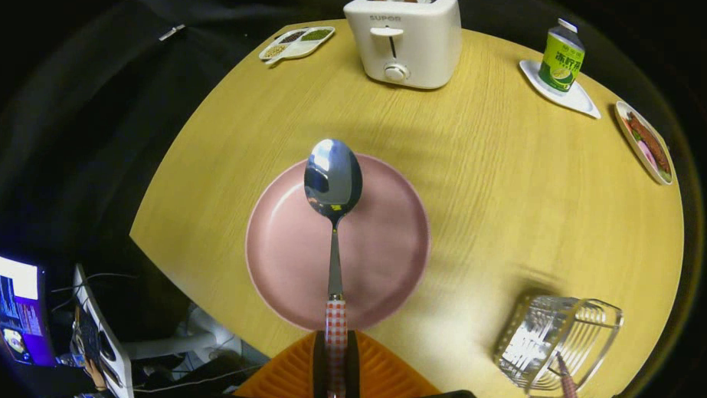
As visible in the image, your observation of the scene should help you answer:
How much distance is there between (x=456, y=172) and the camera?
0.863ft

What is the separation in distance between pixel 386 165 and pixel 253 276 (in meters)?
0.193

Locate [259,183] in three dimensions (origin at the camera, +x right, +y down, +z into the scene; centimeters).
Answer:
(-12.5, -2.7, 32.0)

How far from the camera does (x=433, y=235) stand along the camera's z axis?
23.9 cm

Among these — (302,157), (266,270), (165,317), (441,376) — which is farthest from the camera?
(165,317)

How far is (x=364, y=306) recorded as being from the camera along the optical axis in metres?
0.220

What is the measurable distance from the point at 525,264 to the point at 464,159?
0.145 m

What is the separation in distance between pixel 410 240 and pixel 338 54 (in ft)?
1.414

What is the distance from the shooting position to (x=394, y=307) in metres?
0.201

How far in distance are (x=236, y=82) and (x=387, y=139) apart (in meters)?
0.420

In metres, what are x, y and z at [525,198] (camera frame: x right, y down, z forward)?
(0.189, -0.010, 0.231)

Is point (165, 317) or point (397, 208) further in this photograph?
point (165, 317)

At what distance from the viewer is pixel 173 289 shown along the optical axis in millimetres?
1006

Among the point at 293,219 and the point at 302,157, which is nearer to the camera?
the point at 293,219

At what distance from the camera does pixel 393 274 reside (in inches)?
8.97

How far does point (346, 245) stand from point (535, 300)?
8.00 inches

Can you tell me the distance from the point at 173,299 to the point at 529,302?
4.998 ft

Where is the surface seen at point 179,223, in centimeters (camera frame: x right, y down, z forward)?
(-27.8, 3.3, 33.3)

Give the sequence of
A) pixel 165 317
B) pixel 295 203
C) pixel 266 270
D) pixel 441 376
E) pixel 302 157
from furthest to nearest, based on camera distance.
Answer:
pixel 165 317 > pixel 302 157 > pixel 295 203 > pixel 266 270 > pixel 441 376

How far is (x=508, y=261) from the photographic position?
210 mm

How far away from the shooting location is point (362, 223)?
25.8 centimetres

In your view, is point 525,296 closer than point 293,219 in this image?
Yes

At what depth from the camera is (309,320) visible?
218 mm
